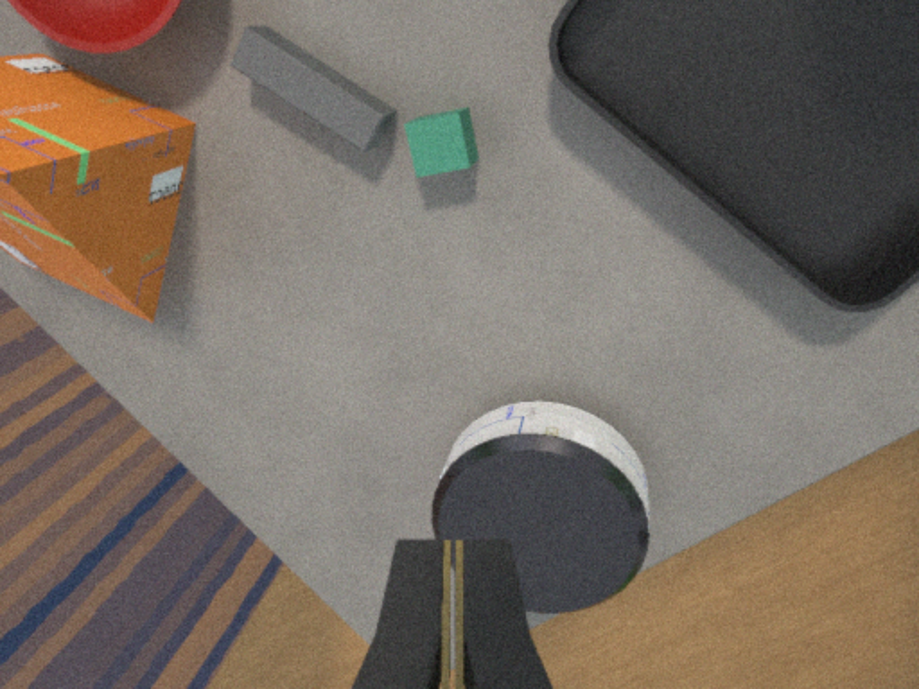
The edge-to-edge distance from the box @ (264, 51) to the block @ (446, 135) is 0.7 centimeters.
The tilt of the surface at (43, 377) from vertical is 0 degrees.
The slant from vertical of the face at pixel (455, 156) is 90 degrees.
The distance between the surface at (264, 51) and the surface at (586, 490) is 19.1 centimeters.
